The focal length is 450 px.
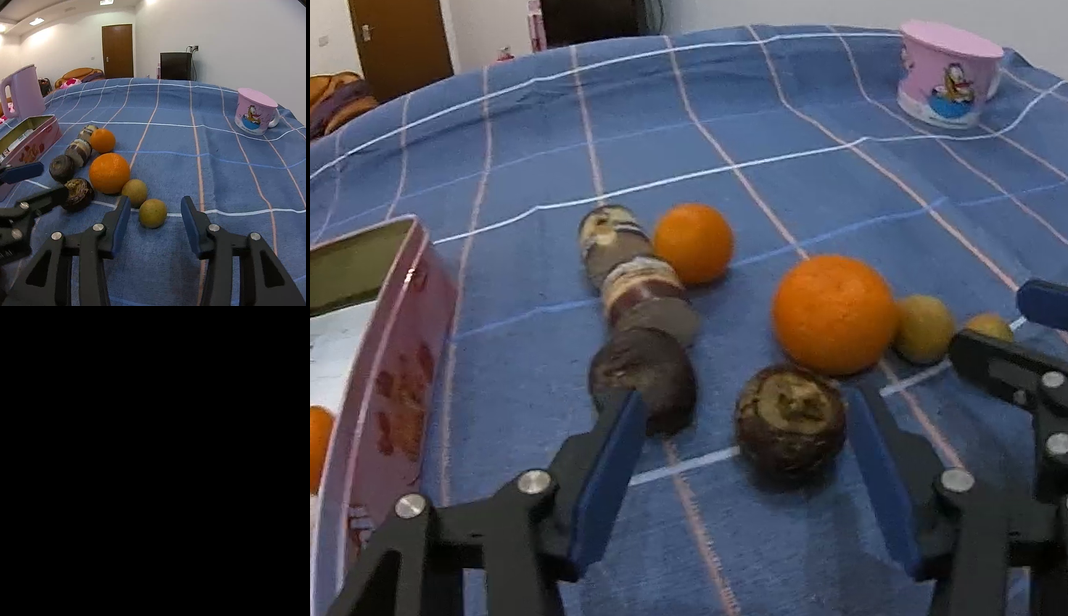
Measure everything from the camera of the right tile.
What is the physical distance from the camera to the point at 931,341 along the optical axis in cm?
15.0

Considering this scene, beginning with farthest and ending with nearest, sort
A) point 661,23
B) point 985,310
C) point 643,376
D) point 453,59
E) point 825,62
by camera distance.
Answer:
point 453,59
point 661,23
point 825,62
point 985,310
point 643,376

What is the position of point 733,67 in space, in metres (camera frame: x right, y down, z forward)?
(0.036, -0.221, 0.364)

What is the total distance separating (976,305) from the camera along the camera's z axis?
0.176 m

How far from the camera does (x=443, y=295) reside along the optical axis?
199 millimetres

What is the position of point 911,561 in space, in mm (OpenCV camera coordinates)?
(36, 45, 60)

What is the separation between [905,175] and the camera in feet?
0.821

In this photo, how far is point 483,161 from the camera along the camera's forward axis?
327mm

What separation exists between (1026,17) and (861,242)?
0.937 meters

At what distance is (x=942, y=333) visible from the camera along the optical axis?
0.490 feet

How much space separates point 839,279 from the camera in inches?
5.92

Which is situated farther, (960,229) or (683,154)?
(683,154)

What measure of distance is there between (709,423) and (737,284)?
73mm

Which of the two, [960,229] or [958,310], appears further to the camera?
[960,229]

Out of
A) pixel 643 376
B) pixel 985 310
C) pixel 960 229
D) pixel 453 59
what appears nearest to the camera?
pixel 643 376

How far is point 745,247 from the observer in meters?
0.222

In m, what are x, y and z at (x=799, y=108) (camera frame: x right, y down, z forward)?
(0.094, -0.176, 0.355)

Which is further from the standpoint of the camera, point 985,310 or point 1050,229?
point 1050,229

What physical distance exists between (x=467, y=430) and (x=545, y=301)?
73mm

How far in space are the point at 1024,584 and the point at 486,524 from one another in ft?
0.498

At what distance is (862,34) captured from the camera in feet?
1.243

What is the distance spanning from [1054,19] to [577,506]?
110.6cm

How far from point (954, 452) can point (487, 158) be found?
37.3 cm
